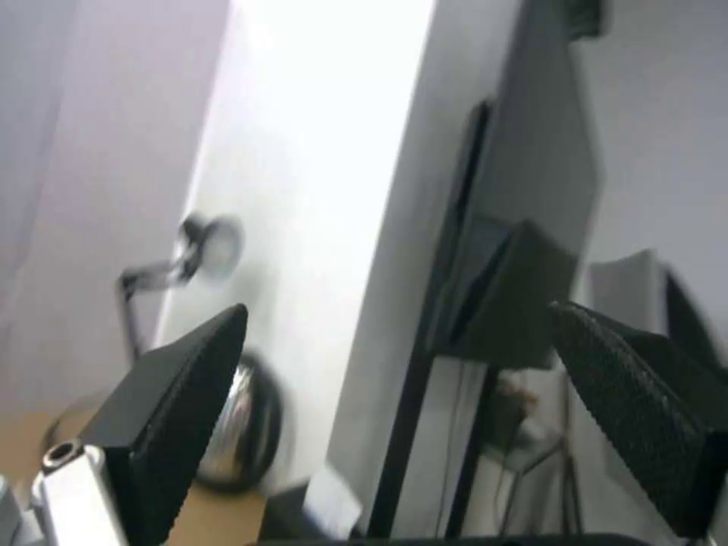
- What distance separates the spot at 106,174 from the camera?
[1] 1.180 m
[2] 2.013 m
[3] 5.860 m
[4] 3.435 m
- [1]
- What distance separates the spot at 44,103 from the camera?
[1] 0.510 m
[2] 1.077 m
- [2]
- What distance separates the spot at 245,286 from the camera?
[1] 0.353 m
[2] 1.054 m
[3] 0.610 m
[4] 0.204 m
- [2]
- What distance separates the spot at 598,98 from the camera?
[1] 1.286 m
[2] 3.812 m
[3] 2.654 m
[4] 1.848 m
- [3]
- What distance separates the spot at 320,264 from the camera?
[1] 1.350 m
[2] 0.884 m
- [2]
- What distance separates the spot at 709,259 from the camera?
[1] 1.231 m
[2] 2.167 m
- [2]
